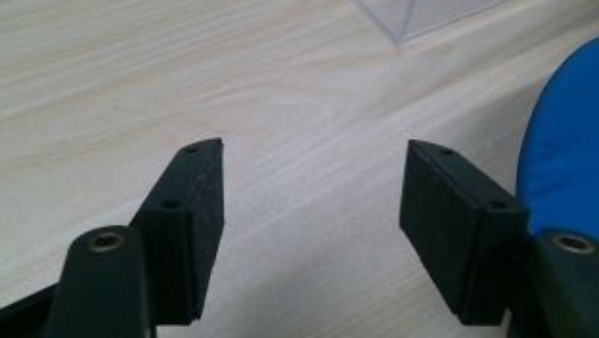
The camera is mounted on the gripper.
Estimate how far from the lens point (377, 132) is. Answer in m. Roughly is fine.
0.17
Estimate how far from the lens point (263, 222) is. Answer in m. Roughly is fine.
0.14
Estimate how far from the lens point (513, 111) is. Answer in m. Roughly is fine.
0.17
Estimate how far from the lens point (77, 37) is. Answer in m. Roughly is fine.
0.19
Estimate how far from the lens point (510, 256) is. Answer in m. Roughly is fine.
0.08
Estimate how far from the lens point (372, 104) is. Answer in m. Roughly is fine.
0.17
